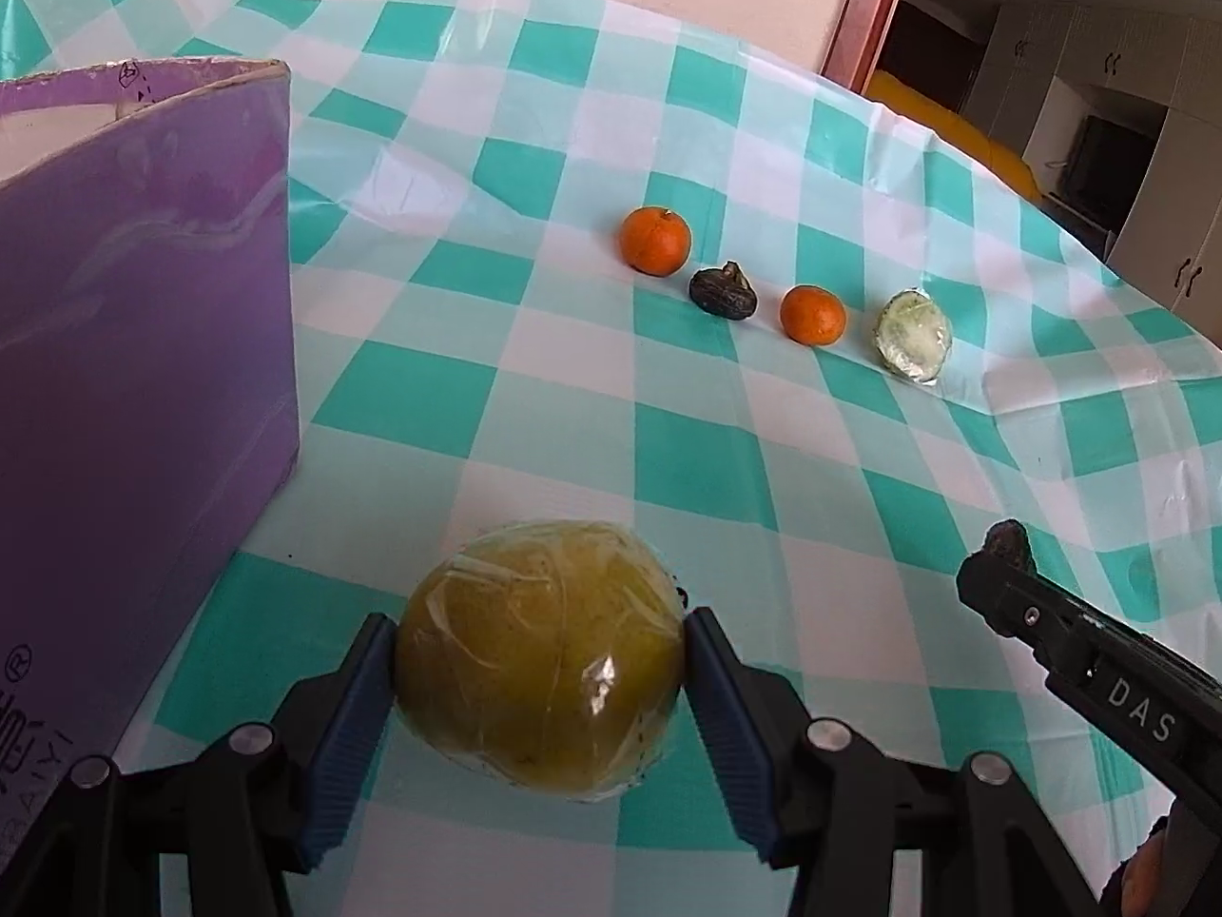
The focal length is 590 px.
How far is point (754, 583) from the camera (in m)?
0.182
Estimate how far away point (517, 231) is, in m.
0.342
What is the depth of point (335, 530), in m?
0.163
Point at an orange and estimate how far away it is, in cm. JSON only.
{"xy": [652, 236], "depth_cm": 31.9}
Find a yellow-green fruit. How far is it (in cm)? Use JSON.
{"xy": [542, 644], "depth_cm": 10.0}
